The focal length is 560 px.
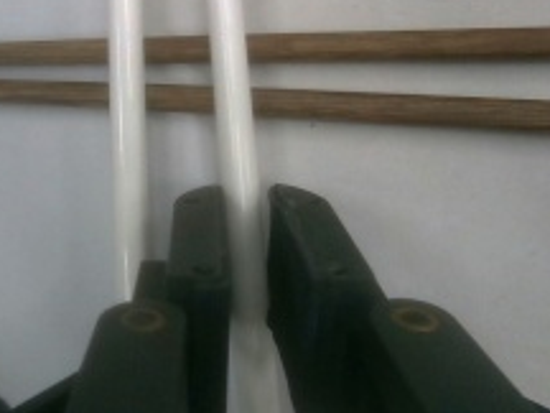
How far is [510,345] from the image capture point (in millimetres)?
116

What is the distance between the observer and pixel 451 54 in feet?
0.36

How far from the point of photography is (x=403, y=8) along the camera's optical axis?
0.367 ft

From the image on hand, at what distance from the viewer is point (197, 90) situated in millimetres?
109

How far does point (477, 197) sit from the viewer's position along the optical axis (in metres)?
0.12

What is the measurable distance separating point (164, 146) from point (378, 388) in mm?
66

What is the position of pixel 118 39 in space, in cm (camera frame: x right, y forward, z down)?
(-3.1, 10.6, -3.3)

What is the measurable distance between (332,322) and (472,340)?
0.052 feet

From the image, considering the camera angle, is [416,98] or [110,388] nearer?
[110,388]

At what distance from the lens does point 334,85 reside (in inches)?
4.39

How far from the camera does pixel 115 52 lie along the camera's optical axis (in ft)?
0.35

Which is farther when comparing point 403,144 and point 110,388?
point 403,144

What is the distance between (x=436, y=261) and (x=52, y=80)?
8.5 cm

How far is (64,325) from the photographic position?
0.11 metres

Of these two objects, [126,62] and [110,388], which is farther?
[126,62]

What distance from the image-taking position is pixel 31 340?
0.362 feet

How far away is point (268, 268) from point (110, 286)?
3.8cm

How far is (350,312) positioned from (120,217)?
5.7 centimetres

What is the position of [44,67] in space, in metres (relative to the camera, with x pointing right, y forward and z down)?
(-0.047, 0.107, -0.029)

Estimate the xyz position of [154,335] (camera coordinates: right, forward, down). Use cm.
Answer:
(-1.4, 6.2, 1.5)

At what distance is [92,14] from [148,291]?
0.06 meters
